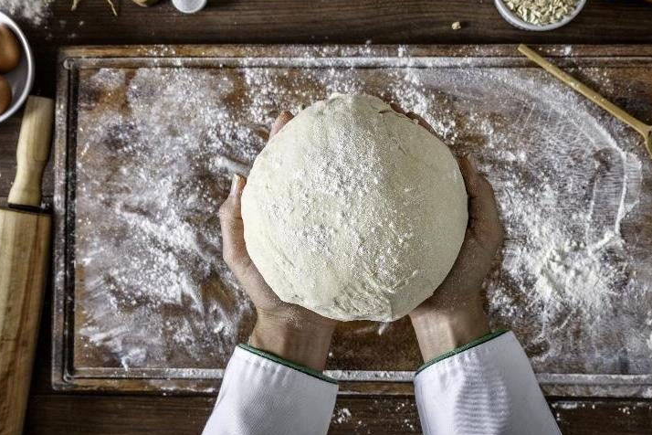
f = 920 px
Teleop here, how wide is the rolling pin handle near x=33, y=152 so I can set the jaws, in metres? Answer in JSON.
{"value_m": 0.033}
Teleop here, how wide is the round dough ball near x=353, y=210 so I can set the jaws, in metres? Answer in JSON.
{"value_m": 0.184}
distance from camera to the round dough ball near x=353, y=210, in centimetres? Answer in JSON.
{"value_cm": 74.5}
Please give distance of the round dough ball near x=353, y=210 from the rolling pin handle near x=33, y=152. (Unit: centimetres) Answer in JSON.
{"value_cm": 38.1}
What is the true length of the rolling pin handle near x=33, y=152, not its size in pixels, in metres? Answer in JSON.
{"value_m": 0.111}
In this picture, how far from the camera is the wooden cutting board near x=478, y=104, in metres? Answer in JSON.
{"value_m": 0.932}
